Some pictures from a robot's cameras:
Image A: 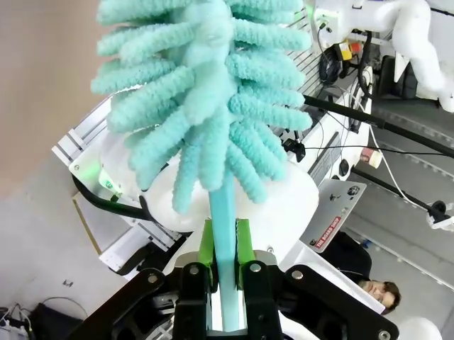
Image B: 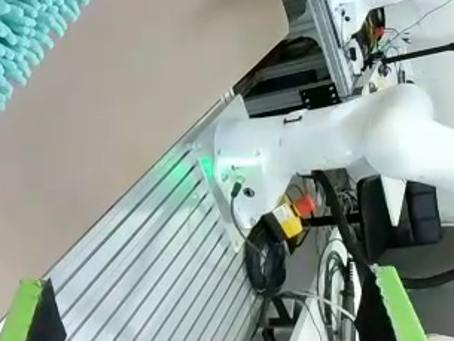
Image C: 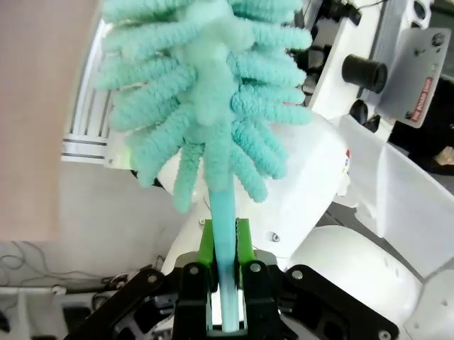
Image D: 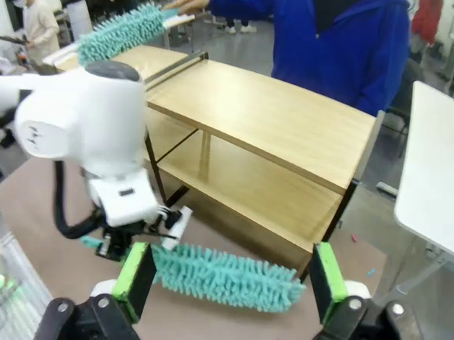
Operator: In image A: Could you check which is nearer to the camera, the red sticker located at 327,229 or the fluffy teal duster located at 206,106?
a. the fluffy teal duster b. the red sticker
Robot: a. the fluffy teal duster
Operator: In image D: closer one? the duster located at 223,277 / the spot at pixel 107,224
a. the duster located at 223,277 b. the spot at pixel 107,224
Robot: b. the spot at pixel 107,224
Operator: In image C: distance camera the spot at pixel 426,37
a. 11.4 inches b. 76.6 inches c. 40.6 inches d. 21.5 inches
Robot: d. 21.5 inches
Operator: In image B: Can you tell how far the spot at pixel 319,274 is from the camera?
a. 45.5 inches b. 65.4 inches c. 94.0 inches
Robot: a. 45.5 inches
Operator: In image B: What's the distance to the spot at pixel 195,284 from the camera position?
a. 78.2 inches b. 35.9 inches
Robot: b. 35.9 inches
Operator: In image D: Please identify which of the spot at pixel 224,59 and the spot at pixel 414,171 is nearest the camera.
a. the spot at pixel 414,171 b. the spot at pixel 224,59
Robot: a. the spot at pixel 414,171
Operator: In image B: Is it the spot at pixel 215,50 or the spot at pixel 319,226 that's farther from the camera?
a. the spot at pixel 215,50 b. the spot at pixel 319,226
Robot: b. the spot at pixel 319,226
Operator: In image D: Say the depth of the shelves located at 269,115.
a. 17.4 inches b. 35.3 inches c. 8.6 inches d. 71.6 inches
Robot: a. 17.4 inches
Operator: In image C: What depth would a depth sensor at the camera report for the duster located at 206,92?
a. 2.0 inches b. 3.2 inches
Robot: b. 3.2 inches
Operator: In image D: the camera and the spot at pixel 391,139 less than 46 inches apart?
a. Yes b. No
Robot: b. No
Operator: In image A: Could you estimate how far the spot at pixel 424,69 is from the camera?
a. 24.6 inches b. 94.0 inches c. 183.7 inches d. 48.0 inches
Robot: a. 24.6 inches
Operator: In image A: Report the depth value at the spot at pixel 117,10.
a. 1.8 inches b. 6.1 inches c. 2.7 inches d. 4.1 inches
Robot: c. 2.7 inches
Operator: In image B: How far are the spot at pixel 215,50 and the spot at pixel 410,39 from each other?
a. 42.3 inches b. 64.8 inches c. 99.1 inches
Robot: c. 99.1 inches
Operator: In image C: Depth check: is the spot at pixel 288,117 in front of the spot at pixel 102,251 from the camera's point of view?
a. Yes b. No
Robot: a. Yes
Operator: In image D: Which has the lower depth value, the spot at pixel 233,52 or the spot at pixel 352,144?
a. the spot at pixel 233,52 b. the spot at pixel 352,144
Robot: b. the spot at pixel 352,144
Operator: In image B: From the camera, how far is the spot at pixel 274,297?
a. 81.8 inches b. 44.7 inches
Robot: b. 44.7 inches
